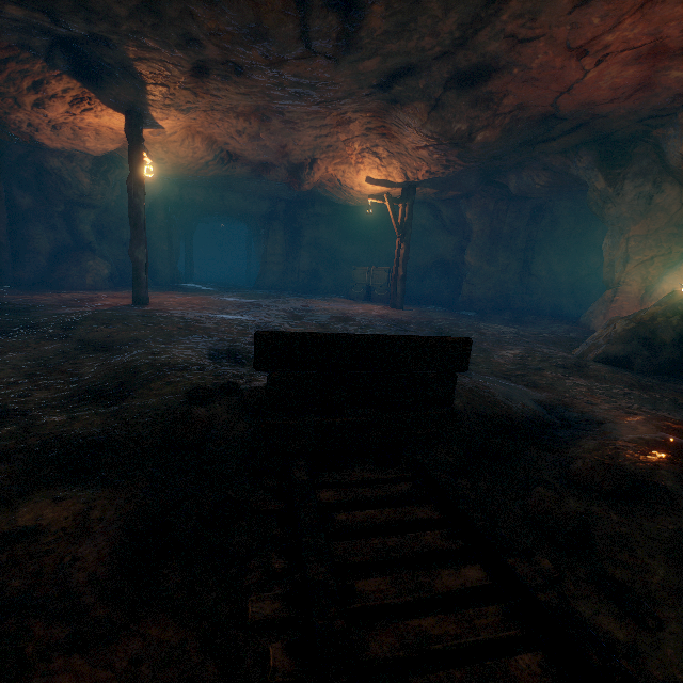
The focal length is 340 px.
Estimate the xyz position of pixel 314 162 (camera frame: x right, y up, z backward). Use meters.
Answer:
(-0.96, 6.33, -12.09)

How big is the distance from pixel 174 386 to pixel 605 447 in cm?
322

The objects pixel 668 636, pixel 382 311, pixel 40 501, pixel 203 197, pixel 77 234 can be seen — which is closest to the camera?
pixel 668 636

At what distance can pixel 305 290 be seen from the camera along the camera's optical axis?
20.5m

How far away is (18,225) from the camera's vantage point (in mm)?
12203

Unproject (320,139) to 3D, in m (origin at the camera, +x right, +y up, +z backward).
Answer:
(-0.65, 6.36, -10.73)

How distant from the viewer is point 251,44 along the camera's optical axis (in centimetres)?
524

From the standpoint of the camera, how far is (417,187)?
525 inches

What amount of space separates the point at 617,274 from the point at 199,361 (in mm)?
11152

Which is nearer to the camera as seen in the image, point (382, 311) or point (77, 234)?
point (382, 311)

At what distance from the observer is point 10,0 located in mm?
4824

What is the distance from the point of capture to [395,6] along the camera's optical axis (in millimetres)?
4797

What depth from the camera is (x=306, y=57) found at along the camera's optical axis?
18.4ft

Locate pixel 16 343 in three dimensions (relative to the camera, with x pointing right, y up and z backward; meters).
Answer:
(-3.98, -0.02, -4.18)

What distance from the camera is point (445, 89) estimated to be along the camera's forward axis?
6.80 m

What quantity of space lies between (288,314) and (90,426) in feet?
23.3

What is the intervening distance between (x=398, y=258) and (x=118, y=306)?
9.46 m

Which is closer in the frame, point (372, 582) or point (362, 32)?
point (372, 582)

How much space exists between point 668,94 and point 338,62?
6.67 m

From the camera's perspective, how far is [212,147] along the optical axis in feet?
38.9

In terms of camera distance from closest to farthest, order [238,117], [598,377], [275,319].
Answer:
[598,377]
[275,319]
[238,117]

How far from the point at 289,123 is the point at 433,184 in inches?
237
